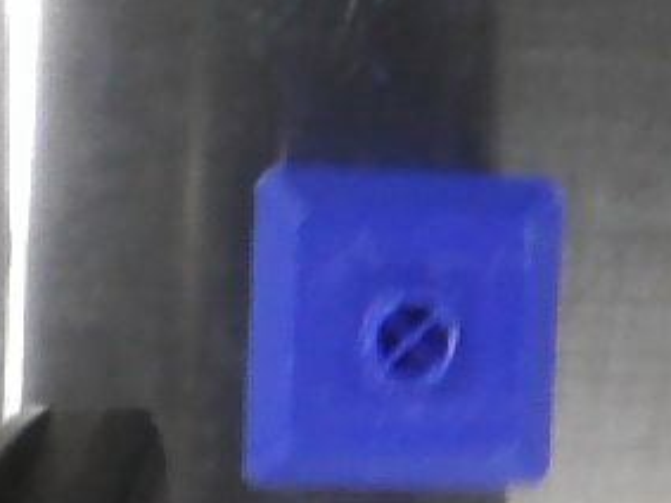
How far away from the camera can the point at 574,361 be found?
0.230 meters

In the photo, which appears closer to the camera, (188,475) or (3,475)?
(3,475)

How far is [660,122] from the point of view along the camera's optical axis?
23.0 centimetres

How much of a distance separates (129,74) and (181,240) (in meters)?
0.033

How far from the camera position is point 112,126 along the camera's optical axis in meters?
0.226

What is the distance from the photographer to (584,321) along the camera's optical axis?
23.0 cm

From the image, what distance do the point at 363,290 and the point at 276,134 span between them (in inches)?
3.10

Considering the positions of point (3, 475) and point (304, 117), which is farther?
point (304, 117)

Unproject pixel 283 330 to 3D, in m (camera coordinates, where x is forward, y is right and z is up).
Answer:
(0.154, -0.007, -0.010)

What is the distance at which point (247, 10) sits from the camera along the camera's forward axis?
227 mm

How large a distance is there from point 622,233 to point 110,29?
0.106m

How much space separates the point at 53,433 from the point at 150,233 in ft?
0.385

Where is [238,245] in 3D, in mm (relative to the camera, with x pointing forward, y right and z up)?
(227, -19, 1)

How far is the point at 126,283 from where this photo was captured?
226mm

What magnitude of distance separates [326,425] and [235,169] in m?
0.084

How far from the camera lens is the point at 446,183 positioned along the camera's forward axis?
0.530ft

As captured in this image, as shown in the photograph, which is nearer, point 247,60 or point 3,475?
point 3,475

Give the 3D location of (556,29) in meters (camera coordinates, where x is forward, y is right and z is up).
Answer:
(0.229, 0.043, 0.044)

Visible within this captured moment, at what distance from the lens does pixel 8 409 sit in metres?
0.227

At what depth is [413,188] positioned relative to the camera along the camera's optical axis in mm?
161

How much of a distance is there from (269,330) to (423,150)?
81 mm
